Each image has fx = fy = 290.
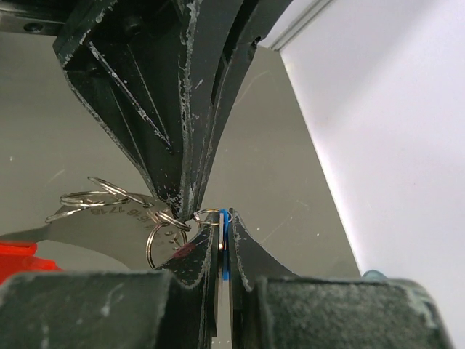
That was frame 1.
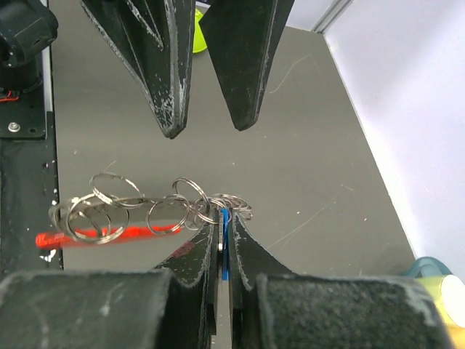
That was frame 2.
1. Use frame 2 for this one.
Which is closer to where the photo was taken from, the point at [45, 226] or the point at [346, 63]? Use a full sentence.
The nearer to the camera, of the point at [45, 226] and the point at [346, 63], is the point at [45, 226].
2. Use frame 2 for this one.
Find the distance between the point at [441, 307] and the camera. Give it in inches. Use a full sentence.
The camera is separated from the point at [441, 307] by 18.8in.
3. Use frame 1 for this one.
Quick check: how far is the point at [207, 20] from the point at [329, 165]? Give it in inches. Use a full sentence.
The 3D distance between the point at [207, 20] and the point at [329, 165] comes to 30.3in.
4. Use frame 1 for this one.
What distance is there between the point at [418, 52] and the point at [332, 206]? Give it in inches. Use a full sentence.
The vector from the point at [418, 52] to the point at [332, 206] has a length of 15.9in.
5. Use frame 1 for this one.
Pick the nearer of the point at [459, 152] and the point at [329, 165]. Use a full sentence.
Of the point at [459, 152] and the point at [329, 165], the shallower in depth is the point at [459, 152].
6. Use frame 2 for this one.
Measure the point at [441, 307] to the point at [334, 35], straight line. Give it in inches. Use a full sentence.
Going straight from the point at [441, 307] to the point at [334, 35] covers 29.5in.
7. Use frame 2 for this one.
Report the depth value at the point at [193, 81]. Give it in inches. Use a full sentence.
Along the camera's viewing axis, the point at [193, 81] is 22.4in out.
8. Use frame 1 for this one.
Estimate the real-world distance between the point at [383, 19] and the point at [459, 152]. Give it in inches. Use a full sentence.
From the point at [383, 19] to the point at [459, 152] it is 14.3in.
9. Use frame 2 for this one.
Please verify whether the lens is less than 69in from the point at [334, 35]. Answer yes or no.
yes
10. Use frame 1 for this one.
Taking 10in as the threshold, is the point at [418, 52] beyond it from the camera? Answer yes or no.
yes
